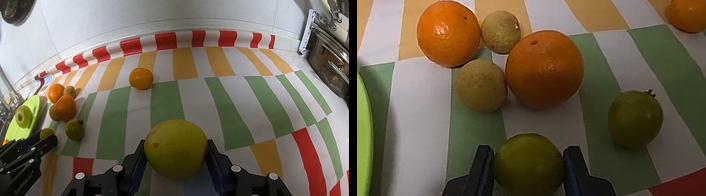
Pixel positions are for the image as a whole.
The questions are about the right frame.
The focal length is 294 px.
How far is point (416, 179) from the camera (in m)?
0.13
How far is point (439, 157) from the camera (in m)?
0.14
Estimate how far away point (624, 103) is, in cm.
13.7
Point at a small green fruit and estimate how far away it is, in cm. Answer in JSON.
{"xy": [528, 173], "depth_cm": 10.9}
